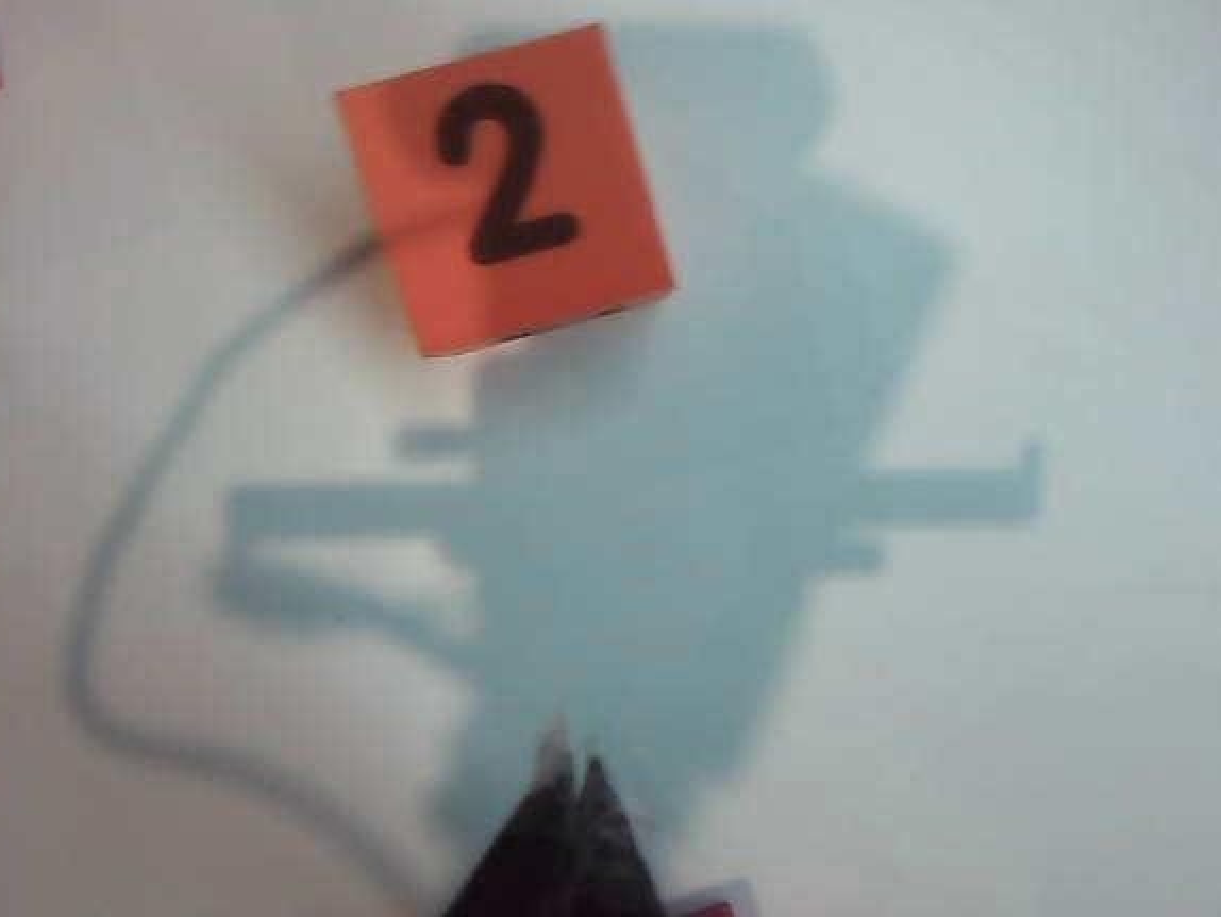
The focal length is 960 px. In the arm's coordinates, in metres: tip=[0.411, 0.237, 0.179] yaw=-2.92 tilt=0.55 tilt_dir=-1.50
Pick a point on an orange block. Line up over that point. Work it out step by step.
Orange block: pixel (505, 184)
Where the gripper would land: (589, 551)
Error right in the image ~ -0.017 m
Error up in the image ~ 0.077 m
Image right, in the arm's axes = (cos(yaw), sin(yaw)) = (cos(-2.92), sin(-2.92)) = (-0.976, -0.220)
Image up, in the arm's axes = (-sin(yaw), cos(yaw)) = (0.220, -0.976)
Move = error right * image right + error up * image up = -0.017 * (-0.976, -0.220) + 0.077 * (0.220, -0.976) = (0.034, -0.071) m
Target = tip + move = (0.411, 0.237) + (0.034, -0.071) = (0.445, 0.166) m
Distance to move = sqrt(0.034**2 + (-0.071)**2) = 0.079 m
Lined up before the move (within 0.02 m)? 0.079 >= 0.02, so no
